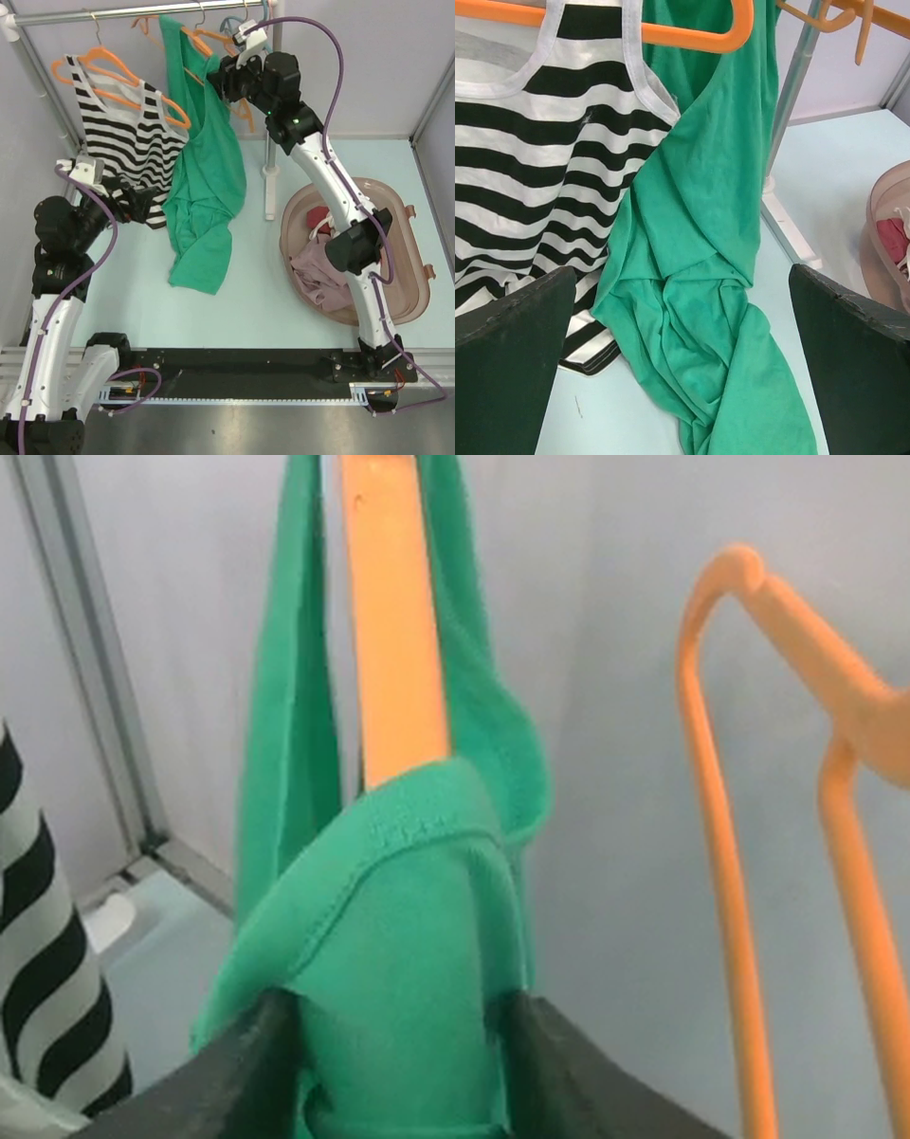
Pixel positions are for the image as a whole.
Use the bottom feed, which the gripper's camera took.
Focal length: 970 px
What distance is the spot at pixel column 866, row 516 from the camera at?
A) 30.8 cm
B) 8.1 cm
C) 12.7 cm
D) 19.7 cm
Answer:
A
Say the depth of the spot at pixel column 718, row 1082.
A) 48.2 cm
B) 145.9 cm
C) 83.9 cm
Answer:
A
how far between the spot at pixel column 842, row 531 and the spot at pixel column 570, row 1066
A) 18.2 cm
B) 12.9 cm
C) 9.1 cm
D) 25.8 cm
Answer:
D
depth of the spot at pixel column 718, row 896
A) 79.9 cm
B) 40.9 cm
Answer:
B
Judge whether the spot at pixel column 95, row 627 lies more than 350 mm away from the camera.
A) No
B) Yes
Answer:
B
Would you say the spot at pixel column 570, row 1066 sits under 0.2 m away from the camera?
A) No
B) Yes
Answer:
B
